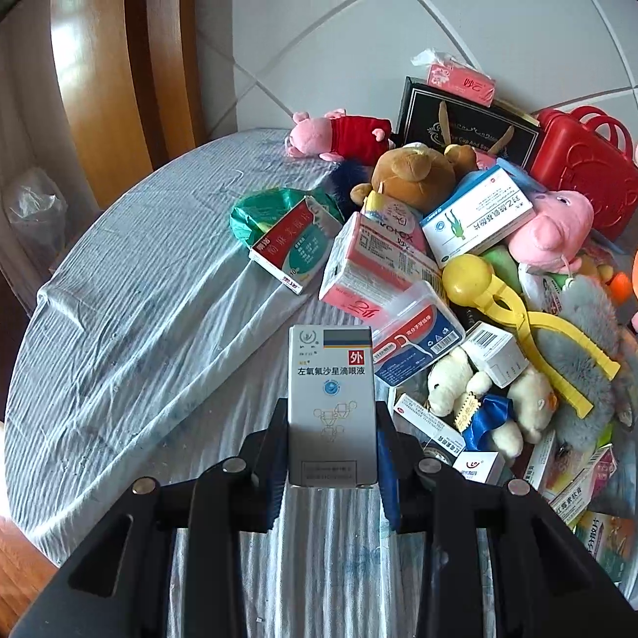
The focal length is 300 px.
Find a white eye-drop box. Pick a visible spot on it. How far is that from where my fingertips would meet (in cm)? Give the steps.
Where the fingertips would meet: at (328, 411), depth ≈ 13.1 cm
White eye-drop box: at (330, 359), depth ≈ 10.7 cm
Ahead = object depth − fingertip depth = 10.7 − 13.1 = -2.4 cm
Right of the fingertips ≈ 0.1 cm
Down from the fingertips ≈ -2.5 cm
Straight-line distance = √(ahead² + right² + down²) = √((-2.4)² + 0.1² + (-2.5)²) = 3.5 cm
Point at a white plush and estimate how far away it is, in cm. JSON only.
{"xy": [535, 402], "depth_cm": 17.5}
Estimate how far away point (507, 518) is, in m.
0.05
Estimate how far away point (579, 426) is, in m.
0.17
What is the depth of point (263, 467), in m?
0.08
